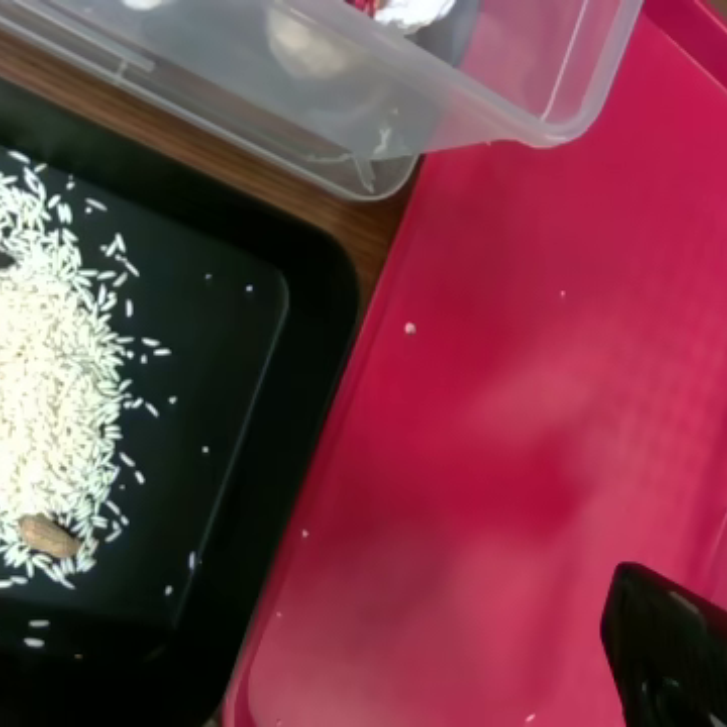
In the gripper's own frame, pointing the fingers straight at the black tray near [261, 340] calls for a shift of 0.5 inches to the left and 1.3 inches down.
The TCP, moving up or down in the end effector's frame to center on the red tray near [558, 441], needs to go 4.1 inches down.
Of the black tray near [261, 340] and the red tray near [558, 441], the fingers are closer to the black tray.
